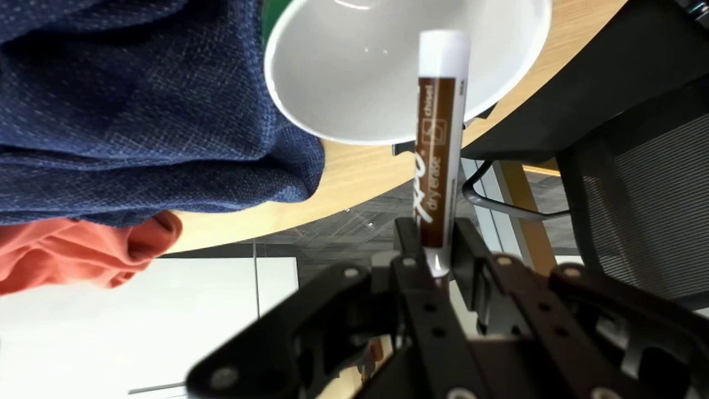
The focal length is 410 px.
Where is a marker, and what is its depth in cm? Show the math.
Position in the image: (437, 155)
Endpoints: (416, 152), (459, 154)
Size in the image = sqrt((459 - 416)**2 + (154 - 152)**2) = 43 px
Actual size ~ 1.6 cm
Distance = focal length * actual size / size in the image = 410 * 1.6 / 43 = 15.3 cm
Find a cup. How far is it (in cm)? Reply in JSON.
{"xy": [338, 83], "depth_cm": 23.6}
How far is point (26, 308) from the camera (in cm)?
280.5
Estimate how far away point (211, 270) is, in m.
3.57
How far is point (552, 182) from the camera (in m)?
3.03
